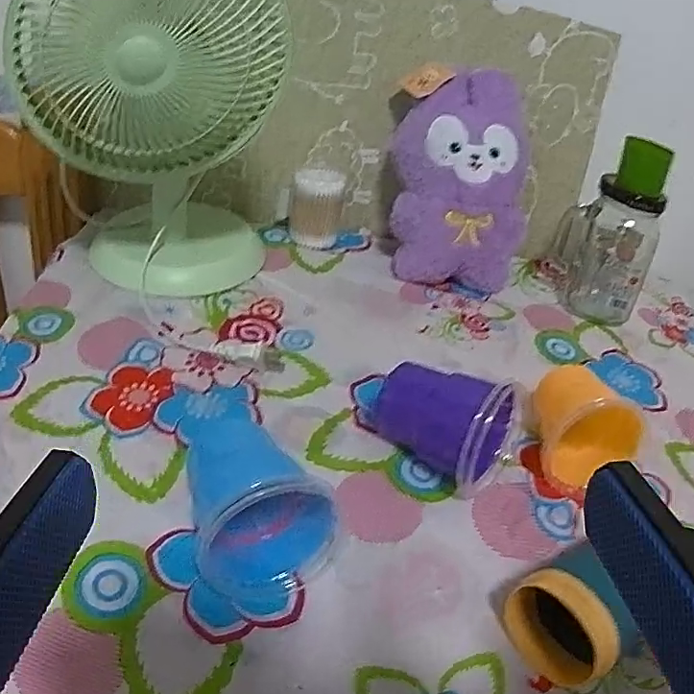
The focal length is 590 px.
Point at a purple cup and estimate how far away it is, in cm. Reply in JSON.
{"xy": [455, 420], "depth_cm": 33.0}
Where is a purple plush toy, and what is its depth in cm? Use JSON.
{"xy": [461, 147], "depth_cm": 54.5}
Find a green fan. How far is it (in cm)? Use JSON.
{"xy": [146, 31], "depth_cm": 35.7}
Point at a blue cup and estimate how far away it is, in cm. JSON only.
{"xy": [236, 498], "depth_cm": 25.3}
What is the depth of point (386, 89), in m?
0.59
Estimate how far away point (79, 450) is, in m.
0.34
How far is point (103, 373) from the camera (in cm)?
40.6
